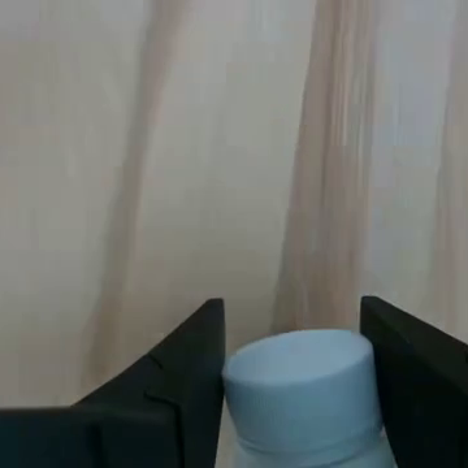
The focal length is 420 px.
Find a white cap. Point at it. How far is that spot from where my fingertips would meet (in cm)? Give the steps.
Where the fingertips would meet: pixel (289, 312), depth ≈ 11.0 cm
White cap: pixel (300, 378), depth ≈ 7.7 cm
Forward = object depth - fingertip depth = 7.7 - 11.0 = -3.3 cm
Right of the fingertips ≈ -0.1 cm
Down from the fingertips ≈ 0.6 cm
Total distance = sqrt(forward^2 + right^2 + down^2) = sqrt((-3.3)^2 + (-0.1)^2 + 0.6^2) = 3.4 cm
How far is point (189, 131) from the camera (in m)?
0.11
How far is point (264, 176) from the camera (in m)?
0.11
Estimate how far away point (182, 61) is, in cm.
10.7
